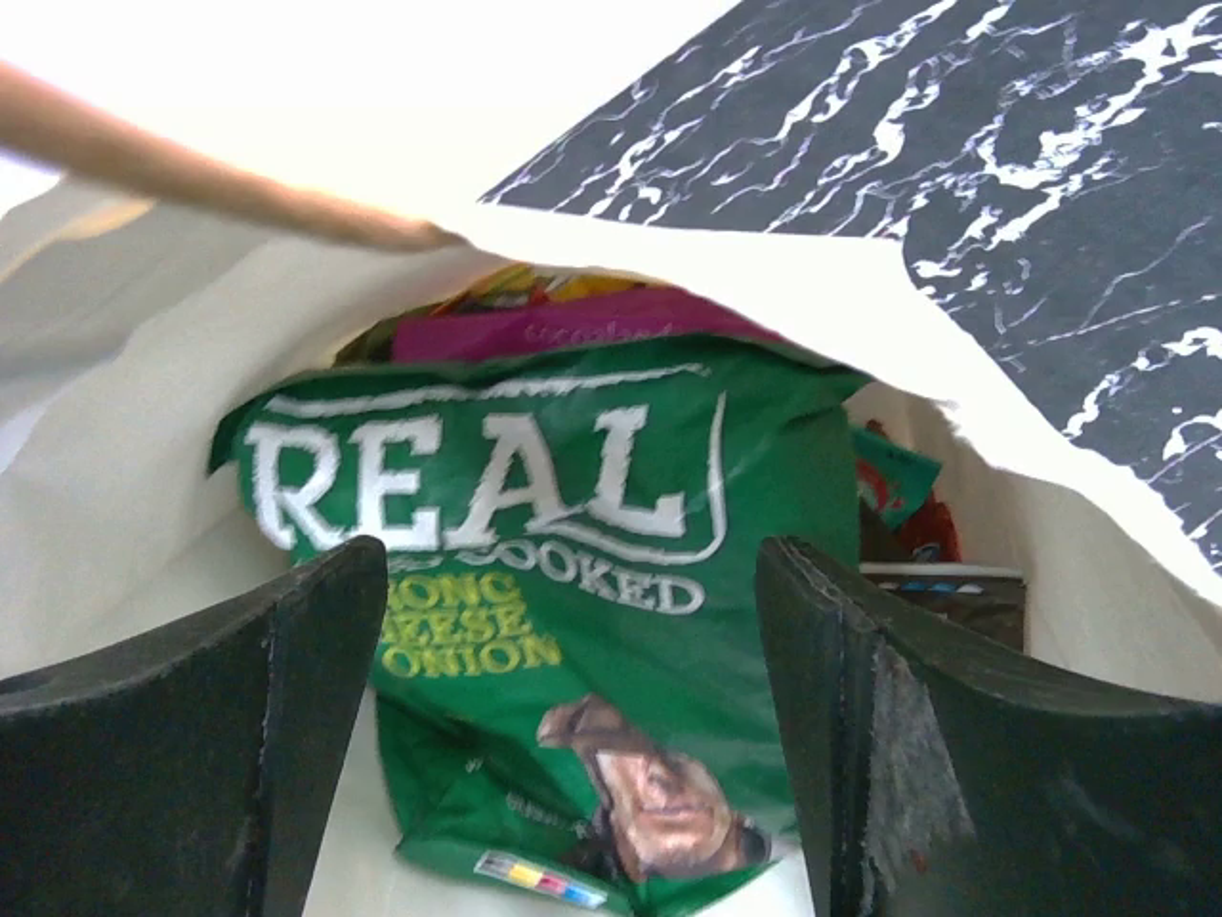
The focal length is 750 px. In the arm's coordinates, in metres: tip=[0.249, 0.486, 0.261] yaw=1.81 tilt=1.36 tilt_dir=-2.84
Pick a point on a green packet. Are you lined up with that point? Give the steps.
Green packet: pixel (569, 505)
Spot straight below the gripper: (619, 599)
Error right in the image ≈ -0.005 m
Error up in the image ≈ 0.016 m
Image right, in the arm's axes = (cos(yaw), sin(yaw)) = (cos(1.81), sin(1.81)) = (-0.237, 0.972)
Image up, in the arm's axes = (-sin(yaw), cos(yaw)) = (-0.972, -0.237)
Move = error right × image right + error up × image up = -0.005 × (-0.237, 0.972) + 0.016 × (-0.972, -0.237) = (-0.014, -0.009) m
New position = tip + move = (0.249, 0.486) + (-0.014, -0.009) = (0.235, 0.477) m
Distance to move = √((-0.014)² + (-0.009)²) = 0.017 m
Lined up (within 0.02 m)? 0.017 < 0.02, so yes
